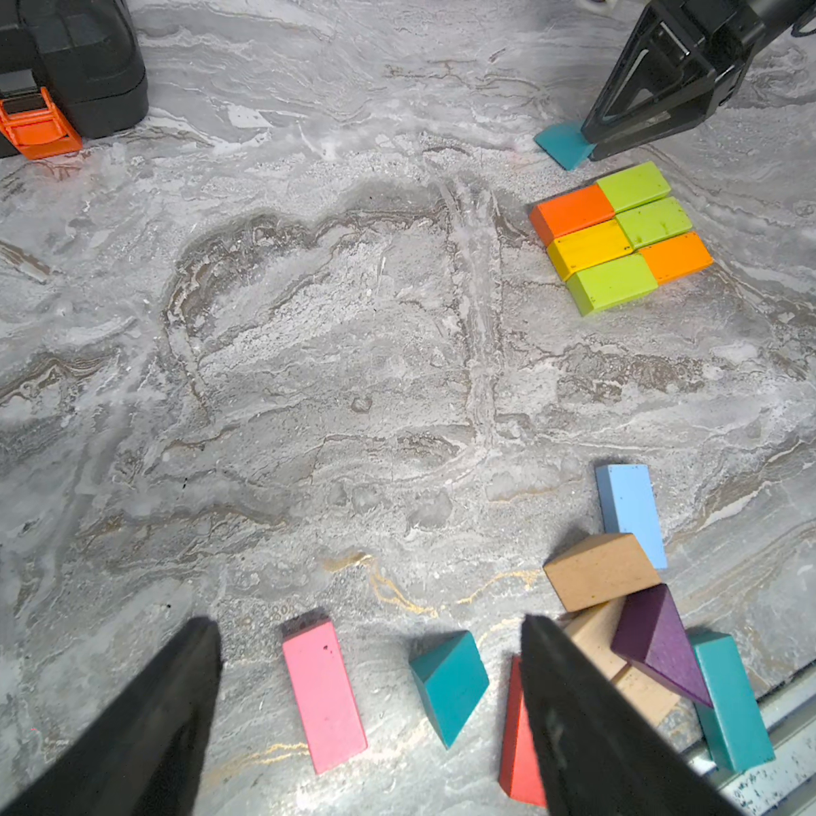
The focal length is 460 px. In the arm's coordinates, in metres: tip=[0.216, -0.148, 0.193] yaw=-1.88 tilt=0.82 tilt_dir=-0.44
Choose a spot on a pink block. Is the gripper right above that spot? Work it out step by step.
Pink block: pixel (311, 650)
Where the gripper would land: (329, 590)
Error right in the image ≈ -0.009 m
Error up in the image ≈ -0.027 m
Image right, in the arm's axes = (cos(yaw), sin(yaw)) = (cos(-1.88), sin(-1.88)) = (-0.304, -0.953)
Image up, in the arm's axes = (-sin(yaw), cos(yaw)) = (0.953, -0.304)
Move = error right × image right + error up × image up = -0.009 × (-0.304, -0.953) + (-0.027) × (0.953, -0.304) = (-0.023, 0.017) m
Goal = tip + move = (0.216, -0.148) + (-0.023, 0.017) = (0.193, -0.131) m
Length of the move = √((-0.023)² + 0.017²) = 0.029 m
Lined up (within 0.02 m)? 0.029 ≥ 0.02, so no
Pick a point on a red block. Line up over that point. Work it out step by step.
Red block: pixel (520, 772)
Where the gripper would land: (329, 590)
Error right in the image ≈ 0.104 m
Error up in the image ≈ -0.084 m
Image right, in the arm's axes = (cos(yaw), sin(yaw)) = (cos(-1.88), sin(-1.88)) = (-0.304, -0.953)
Image up, in the arm's axes = (-sin(yaw), cos(yaw)) = (0.953, -0.304)
Move = error right × image right + error up × image up = 0.104 × (-0.304, -0.953) + (-0.084) × (0.953, -0.304) = (-0.112, -0.074) m
Goal = tip + move = (0.216, -0.148) + (-0.112, -0.074) = (0.104, -0.222) m
Length of the move = √((-0.112)² + (-0.074)²) = 0.134 m
Lined up to begin with (within 0.02 m)? 0.134 ≥ 0.02, so no
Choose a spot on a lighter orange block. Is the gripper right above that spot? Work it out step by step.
Lighter orange block: pixel (678, 256)
Where the gripper would land: (329, 590)
Error right in the image ≈ 0.261 m
Error up in the image ≈ 0.220 m
Image right, in the arm's axes = (cos(yaw), sin(yaw)) = (cos(-1.88), sin(-1.88)) = (-0.304, -0.953)
Image up, in the arm's axes = (-sin(yaw), cos(yaw)) = (0.953, -0.304)
Move = error right × image right + error up × image up = 0.261 × (-0.304, -0.953) + 0.220 × (0.953, -0.304) = (0.130, -0.316) m
Goal = tip + move = (0.216, -0.148) + (0.130, -0.316) = (0.346, -0.464) m
Length of the move = √(0.130² + (-0.316)²) = 0.342 m
Lined up (within 0.02 m)? 0.342 ≥ 0.02, so no
